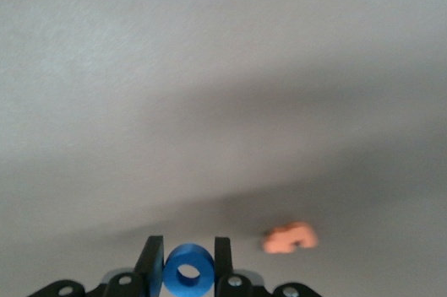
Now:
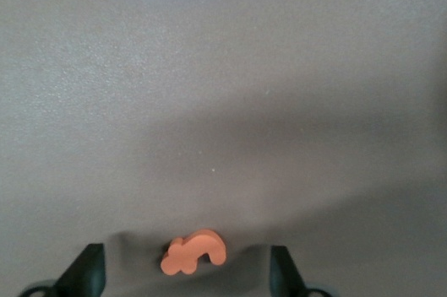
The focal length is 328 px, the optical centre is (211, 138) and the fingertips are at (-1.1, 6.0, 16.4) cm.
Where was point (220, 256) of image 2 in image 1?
[311, 243]
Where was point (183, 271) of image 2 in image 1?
[282, 252]
